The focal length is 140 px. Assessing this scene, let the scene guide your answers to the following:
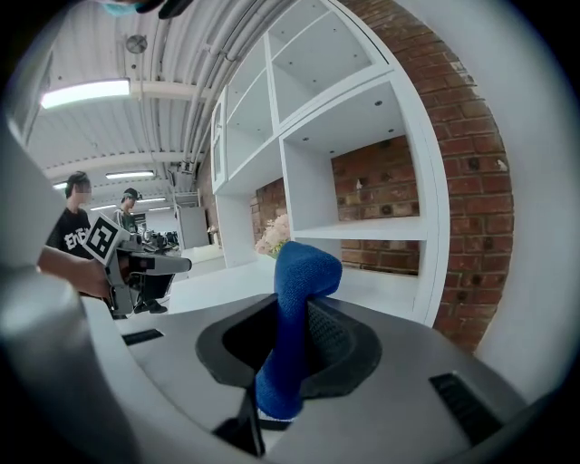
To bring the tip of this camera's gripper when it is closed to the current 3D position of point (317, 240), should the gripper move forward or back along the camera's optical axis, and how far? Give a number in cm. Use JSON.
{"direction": "forward", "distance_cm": 27.4}

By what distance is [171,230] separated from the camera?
10.938 ft

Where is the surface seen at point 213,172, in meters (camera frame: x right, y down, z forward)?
(-0.516, -0.368, 0.790)

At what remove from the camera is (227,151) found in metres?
0.610

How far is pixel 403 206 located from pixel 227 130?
87.7cm

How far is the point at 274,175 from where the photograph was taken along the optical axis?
0.652 m

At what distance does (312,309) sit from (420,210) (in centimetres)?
48.4

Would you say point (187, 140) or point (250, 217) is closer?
point (250, 217)

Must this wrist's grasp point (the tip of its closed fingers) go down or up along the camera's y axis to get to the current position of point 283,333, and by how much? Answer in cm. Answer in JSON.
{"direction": "down", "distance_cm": 2.5}

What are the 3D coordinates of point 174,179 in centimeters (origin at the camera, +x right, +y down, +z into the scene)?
(-333.0, -138.7, 306.0)

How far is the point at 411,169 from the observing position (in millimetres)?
343

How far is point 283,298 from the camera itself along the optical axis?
0.312 feet

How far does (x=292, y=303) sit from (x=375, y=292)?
17.70 inches

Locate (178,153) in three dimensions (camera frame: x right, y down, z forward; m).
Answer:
(-2.580, -1.717, 2.368)

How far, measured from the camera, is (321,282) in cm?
10.1

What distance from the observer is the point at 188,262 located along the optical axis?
7.83 inches

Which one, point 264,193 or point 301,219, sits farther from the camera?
point 264,193

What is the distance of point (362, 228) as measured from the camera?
228 millimetres

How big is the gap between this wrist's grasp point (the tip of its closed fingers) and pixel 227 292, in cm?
54.3

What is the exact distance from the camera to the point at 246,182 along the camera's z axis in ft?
2.273

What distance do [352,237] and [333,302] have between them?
0.157 meters

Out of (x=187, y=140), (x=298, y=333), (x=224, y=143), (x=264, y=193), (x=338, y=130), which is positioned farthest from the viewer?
(x=187, y=140)

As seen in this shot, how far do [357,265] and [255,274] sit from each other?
1.701 ft

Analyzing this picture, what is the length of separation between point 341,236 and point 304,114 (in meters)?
0.266

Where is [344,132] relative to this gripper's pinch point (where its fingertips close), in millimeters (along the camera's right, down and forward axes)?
(139, -296, 186)

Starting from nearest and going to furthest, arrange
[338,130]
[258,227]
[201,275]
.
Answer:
[338,130], [201,275], [258,227]

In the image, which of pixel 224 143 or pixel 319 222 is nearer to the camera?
pixel 319 222
